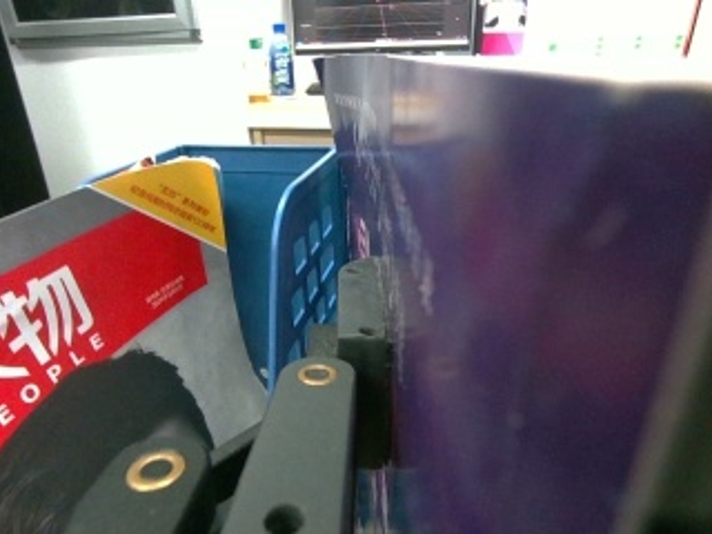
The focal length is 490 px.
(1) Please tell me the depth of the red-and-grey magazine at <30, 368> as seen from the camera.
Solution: 16.1 cm
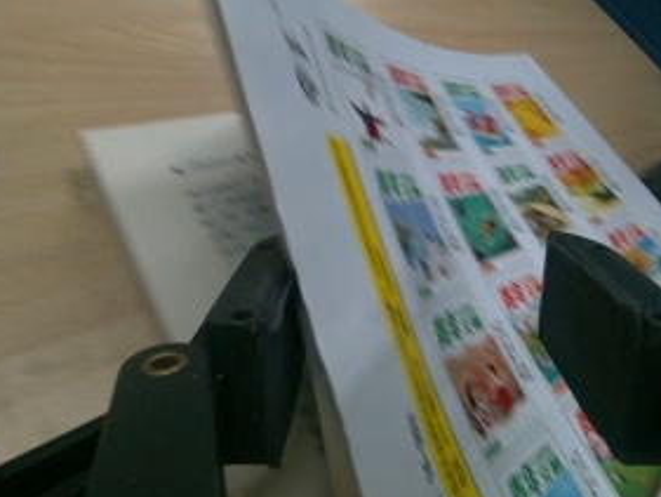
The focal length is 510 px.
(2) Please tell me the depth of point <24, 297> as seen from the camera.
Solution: 12.9 cm
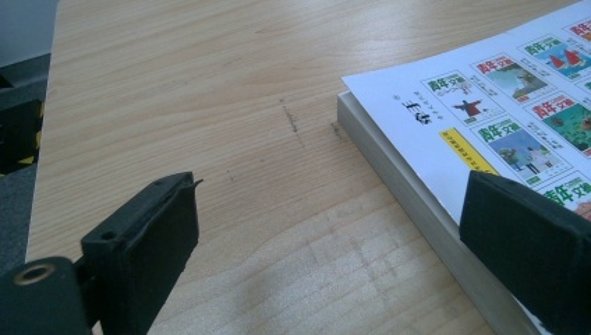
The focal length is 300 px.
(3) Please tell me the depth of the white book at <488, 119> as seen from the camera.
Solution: 14.0 cm
